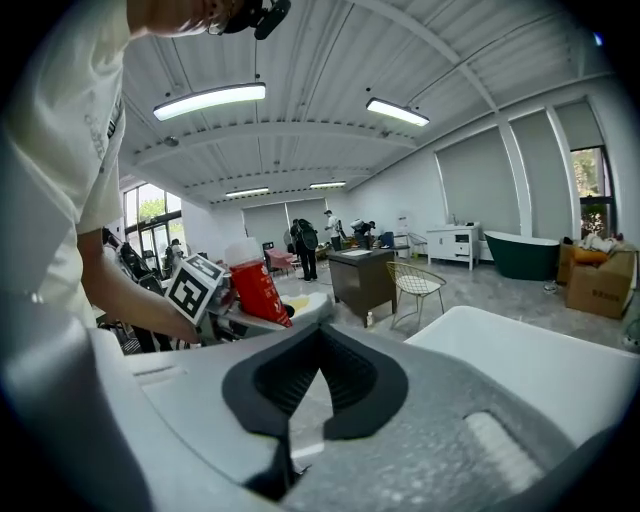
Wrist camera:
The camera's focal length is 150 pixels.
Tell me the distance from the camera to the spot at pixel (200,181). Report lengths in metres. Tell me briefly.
2.79 m.
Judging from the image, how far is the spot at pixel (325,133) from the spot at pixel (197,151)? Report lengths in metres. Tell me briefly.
Looks like 2.12 m.
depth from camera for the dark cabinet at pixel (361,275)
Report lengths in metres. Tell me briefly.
It's about 1.37 m away.
